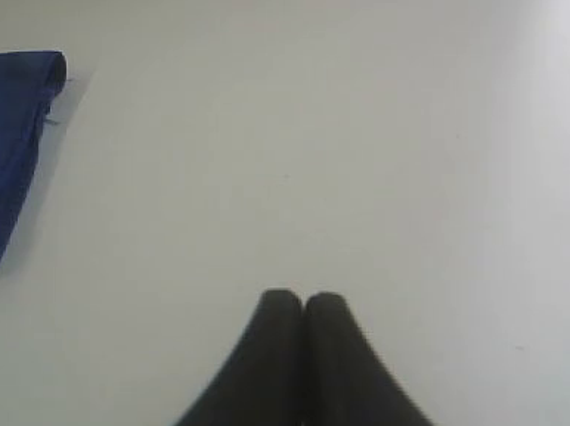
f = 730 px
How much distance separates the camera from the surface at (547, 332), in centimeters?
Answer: The surface at (547, 332) is at a depth of 32.0 cm.
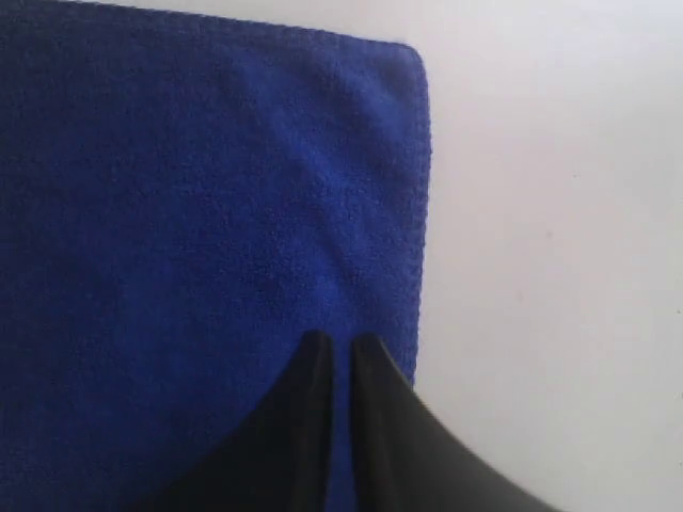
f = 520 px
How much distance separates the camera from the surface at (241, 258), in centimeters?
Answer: The surface at (241, 258) is at a depth of 15.6 cm.
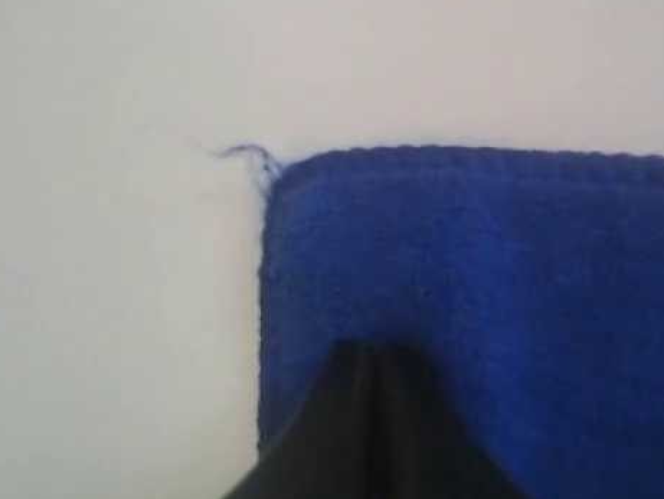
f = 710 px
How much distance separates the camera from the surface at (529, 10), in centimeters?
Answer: The surface at (529, 10) is at a depth of 12.8 cm.
